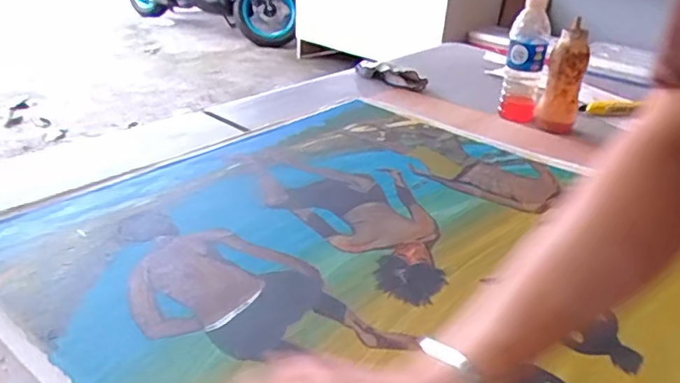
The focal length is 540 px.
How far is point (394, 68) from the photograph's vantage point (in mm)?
1033

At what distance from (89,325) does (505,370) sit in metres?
0.324

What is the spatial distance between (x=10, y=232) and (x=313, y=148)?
0.362m

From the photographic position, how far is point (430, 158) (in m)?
0.741

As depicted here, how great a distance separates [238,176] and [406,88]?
46.3 centimetres

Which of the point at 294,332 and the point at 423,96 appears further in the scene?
the point at 423,96

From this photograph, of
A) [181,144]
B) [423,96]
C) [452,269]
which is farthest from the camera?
[423,96]

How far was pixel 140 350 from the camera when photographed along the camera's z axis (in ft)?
1.380

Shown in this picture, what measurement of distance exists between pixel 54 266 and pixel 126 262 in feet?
0.196

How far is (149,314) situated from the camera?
458mm

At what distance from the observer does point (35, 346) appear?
420 mm

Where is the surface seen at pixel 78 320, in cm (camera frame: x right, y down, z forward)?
(-21.0, 10.4, 44.6)

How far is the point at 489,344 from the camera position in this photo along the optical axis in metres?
0.330

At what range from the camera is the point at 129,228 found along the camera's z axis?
1.840 feet

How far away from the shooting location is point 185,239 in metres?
0.540

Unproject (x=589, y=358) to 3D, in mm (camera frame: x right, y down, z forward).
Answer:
(203, 136, 421)

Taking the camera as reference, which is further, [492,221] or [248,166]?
[248,166]

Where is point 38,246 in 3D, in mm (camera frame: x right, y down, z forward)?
(-280, 52, 525)

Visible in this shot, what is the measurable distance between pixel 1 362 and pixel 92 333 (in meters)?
0.060

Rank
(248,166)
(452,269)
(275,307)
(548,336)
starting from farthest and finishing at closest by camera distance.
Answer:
1. (248,166)
2. (452,269)
3. (275,307)
4. (548,336)

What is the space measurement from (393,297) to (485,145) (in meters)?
0.381

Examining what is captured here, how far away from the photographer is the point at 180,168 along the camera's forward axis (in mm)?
679

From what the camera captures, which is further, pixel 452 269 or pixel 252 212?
pixel 252 212
